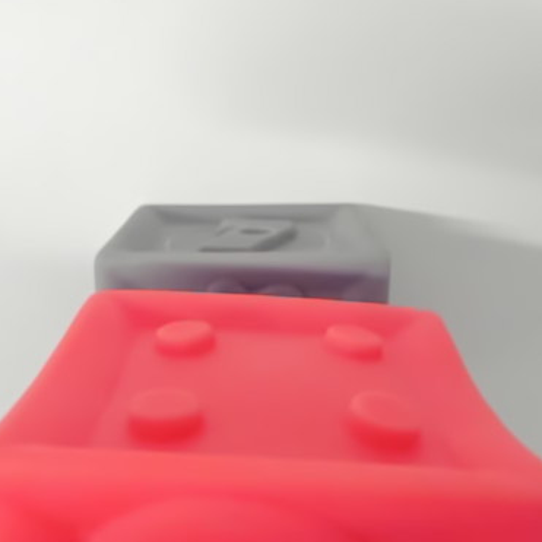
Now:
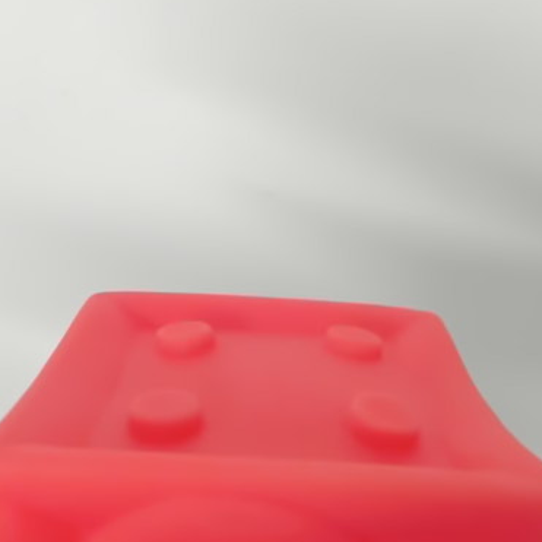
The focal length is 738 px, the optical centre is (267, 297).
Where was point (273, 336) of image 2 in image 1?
moved
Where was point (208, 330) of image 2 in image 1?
moved
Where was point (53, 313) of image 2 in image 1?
out of view
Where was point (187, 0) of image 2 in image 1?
out of view
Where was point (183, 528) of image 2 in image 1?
moved
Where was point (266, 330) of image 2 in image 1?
moved
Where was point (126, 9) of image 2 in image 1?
out of view
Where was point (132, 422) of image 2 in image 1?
on the gripper
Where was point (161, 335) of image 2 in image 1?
moved
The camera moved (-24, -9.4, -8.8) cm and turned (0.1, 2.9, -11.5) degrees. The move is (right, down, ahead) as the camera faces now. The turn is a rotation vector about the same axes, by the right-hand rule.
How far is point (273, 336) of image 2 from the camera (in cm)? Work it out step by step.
Match in image 1: it moved, so can't triangulate
Depth ≈ 9.8 cm
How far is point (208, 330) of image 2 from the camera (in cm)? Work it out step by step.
Match in image 1: it moved, so can't triangulate
Depth ≈ 9.5 cm
